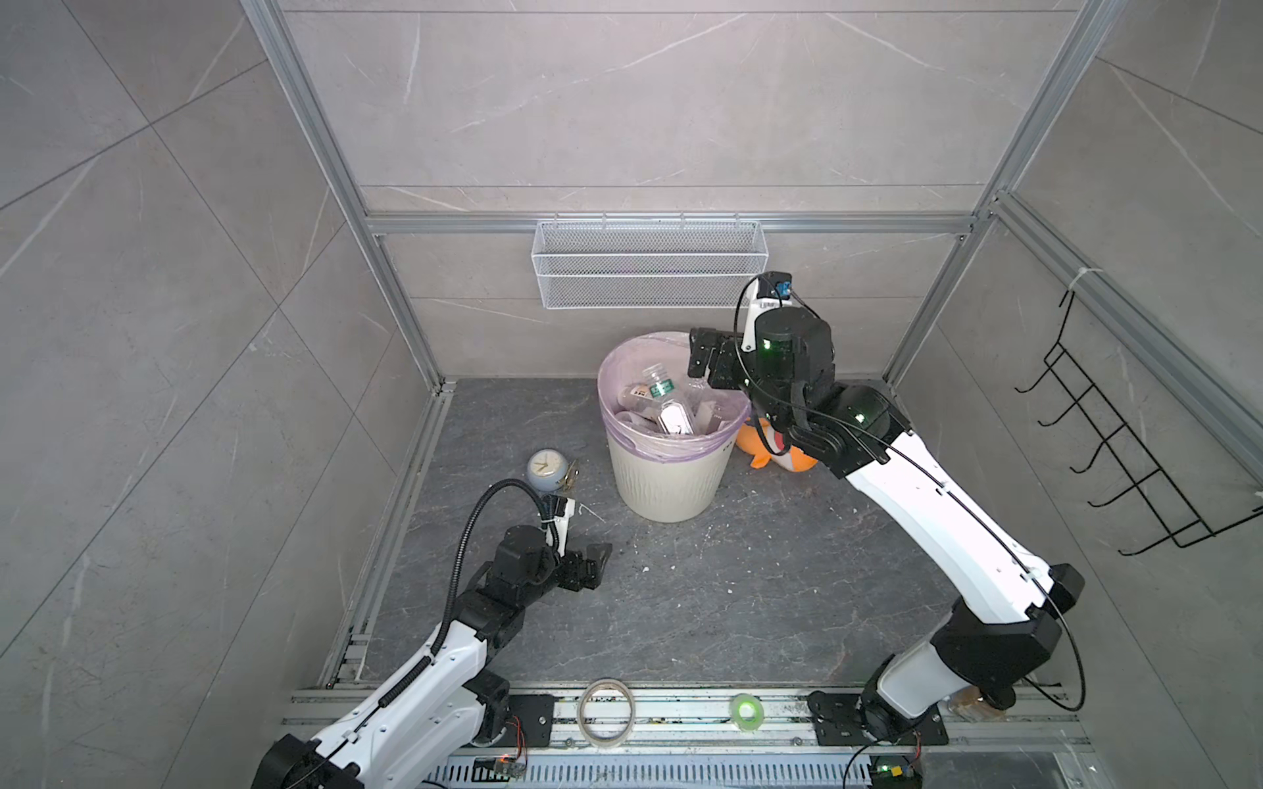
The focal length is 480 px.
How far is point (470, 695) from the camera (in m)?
0.637
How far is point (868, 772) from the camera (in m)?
0.719
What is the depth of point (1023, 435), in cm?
85.9
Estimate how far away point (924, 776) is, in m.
0.713
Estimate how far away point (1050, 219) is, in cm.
80.5
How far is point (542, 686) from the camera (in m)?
0.802
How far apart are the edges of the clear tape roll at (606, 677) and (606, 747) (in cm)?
9.4
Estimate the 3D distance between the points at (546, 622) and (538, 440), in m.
0.408
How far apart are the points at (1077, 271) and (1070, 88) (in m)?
0.301
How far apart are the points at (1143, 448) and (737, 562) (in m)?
0.612
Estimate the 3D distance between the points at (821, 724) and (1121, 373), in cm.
67.8
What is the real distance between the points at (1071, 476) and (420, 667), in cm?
93.1
